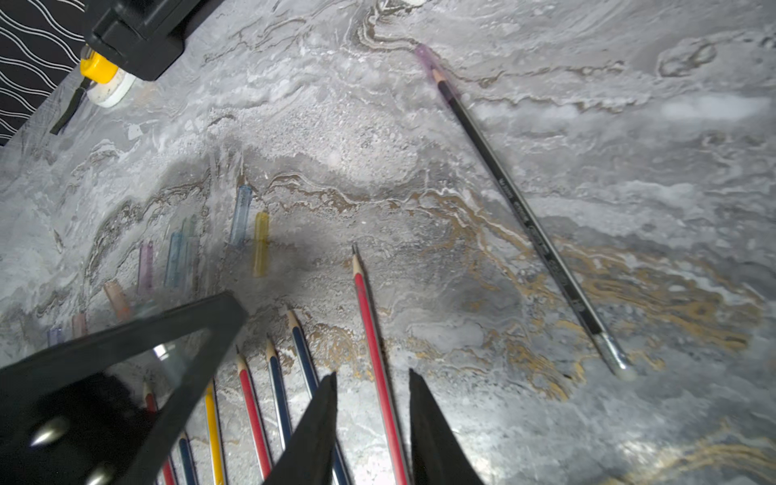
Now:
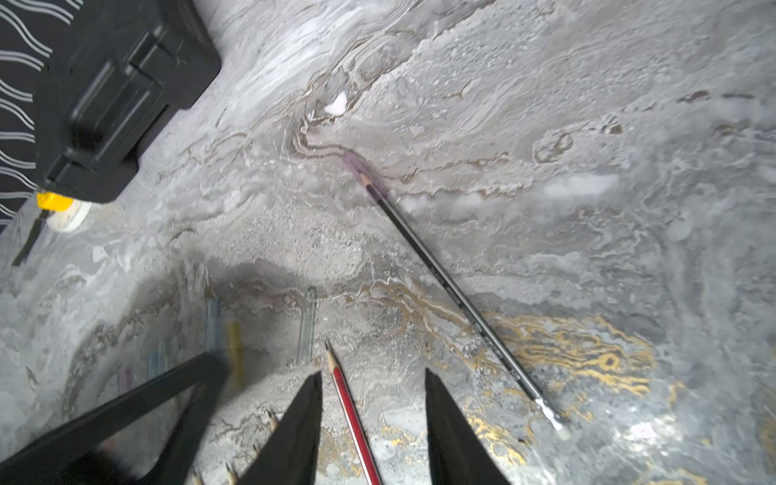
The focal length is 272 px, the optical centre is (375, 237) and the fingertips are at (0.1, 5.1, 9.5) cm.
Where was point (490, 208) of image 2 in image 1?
[586, 124]
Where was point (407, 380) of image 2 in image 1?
[445, 295]
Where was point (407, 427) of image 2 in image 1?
[435, 342]
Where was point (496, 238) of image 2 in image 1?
[586, 158]
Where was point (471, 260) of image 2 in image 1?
[548, 180]
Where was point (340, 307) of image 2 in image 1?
[382, 212]
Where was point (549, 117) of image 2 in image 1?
[690, 22]
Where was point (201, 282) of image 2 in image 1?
[235, 170]
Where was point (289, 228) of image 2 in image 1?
[338, 125]
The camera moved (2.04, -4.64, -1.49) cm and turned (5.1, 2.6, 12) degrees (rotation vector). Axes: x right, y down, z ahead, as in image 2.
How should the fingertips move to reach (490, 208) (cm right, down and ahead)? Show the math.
Match in image 1: (586, 124)
Lens distortion: small
Without the rotation = (586, 124) rotated by (-5.1, -2.6, -12) degrees = (536, 117)
Parallax in y = 117 − 208 = -91 px
Pixels from centre = 117 − 237 = -120 px
Depth = (focal length × move down − pixels from centre × move ahead) / parallax = (272 × (-4.64) − (-120) × (-1.49)) / (-91) = (-1262.08 − 178.8) / (-91) = -1440.88 / (-91) = 15.8 cm
Right of the camera = (x − centre x) × depth / focal length = (490 − 375) × 15.8 / 272 = 6.7 cm
Down from the camera = (y − centre y) × depth / focal length = (208 − 237) × 15.8 / 272 = -1.7 cm
From the fingertips = (right, down, depth) − fingertips = (6.7, -1.7, 15.8) − (0.1, 5.1, 9.5) = (6.6, -6.8, 6.3) cm
If I closed now, would that point be between the fingertips? no
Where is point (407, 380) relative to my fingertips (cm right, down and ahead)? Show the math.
Match in image 1: (445, 295)
Lens distortion: small, but non-square pixels can throw off triangulation
Depth ≈ 17.0 cm
Right of the camera ≈ 2.0 cm
Down from the camera ≈ 8.3 cm
From the fingertips = (right, down, depth) − fingertips = (2.0, 8.3, 17.0) − (0.1, 5.1, 9.5) = (1.9, 3.2, 7.5) cm
If I closed now, would that point be between the fingertips? no
